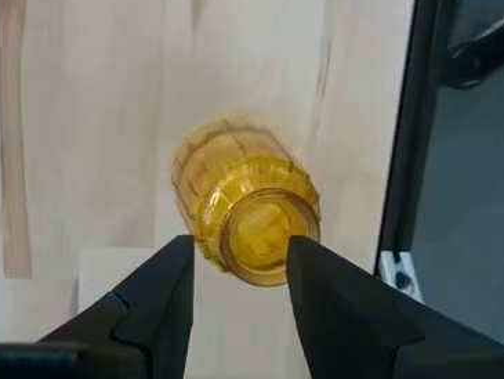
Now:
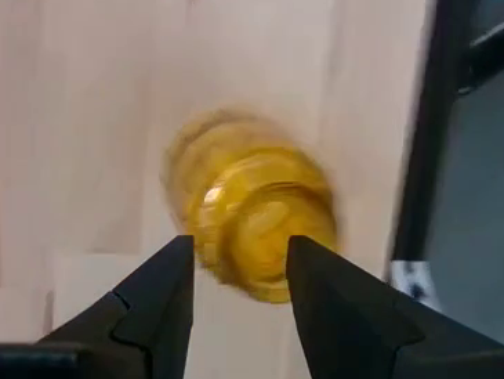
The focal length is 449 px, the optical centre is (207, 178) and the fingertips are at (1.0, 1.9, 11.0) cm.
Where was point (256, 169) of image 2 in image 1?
[250, 176]
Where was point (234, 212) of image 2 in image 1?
[233, 212]
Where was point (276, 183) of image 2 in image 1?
[268, 188]
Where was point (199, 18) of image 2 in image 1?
[203, 38]
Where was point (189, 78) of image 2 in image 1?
[195, 91]
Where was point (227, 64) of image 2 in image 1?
[228, 78]
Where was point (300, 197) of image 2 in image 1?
[288, 200]
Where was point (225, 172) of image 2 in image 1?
[225, 178]
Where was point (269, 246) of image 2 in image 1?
[265, 239]
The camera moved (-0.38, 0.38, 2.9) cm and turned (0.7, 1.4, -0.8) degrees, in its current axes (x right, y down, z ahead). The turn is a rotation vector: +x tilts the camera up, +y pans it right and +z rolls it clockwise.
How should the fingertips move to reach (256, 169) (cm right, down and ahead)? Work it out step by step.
In image 1: (250, 176)
Lens distortion: small
Corrected for the turn = (250, 176) rotated by (-0.7, -1.4, 0.8) degrees = (239, 182)
Parallax in x = 239 − 256 = -17 px
Pixels from centre = 239 − 207 = 32 px
Depth = (focal length × move right − pixels from centre × move ahead) / parallax = (449 × (-0.38) − 32 × 2.9) / (-17) = (-170.62 − 92.8) / (-17) = -263.42 / (-17) = 15.5 cm
Right of the camera = (x − centre x) × depth / focal length = (256 − 207) × 15.5 / 449 = 1.7 cm
Down from the camera = (y − centre y) × depth / focal length = (169 − 178) × 15.5 / 449 = -0.3 cm
From the fingertips = (right, down, depth) − fingertips = (1.7, -0.3, 15.5) − (1.0, 1.9, 11.0) = (0.7, -2.2, 4.5) cm
Between the fingers? no
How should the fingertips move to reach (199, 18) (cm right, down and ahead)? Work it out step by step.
In image 1: (203, 38)
Lens distortion: small
Corrected for the turn = (203, 38) rotated by (-0.7, -1.4, 0.8) degrees = (194, 44)
Parallax in y = 44 − 18 = 26 px
Pixels from centre = 44 − 178 = -134 px
Depth = (focal length × move down − pixels from centre × move ahead) / parallax = (449 × 0.38 − (-134) × 2.9) / 26 = (170.62 − (-388.6)) / 26 = 559.22 / 26 = 21.5 cm
Right of the camera = (x − centre x) × depth / focal length = (199 − 207) × 21.5 / 449 = -0.4 cm
Down from the camera = (y − centre y) × depth / focal length = (18 − 178) × 21.5 / 449 = -7.7 cm
From the fingertips = (right, down, depth) − fingertips = (-0.4, -7.7, 21.5) − (1.0, 1.9, 11.0) = (-1.4, -9.6, 10.5) cm
Between the fingers? no
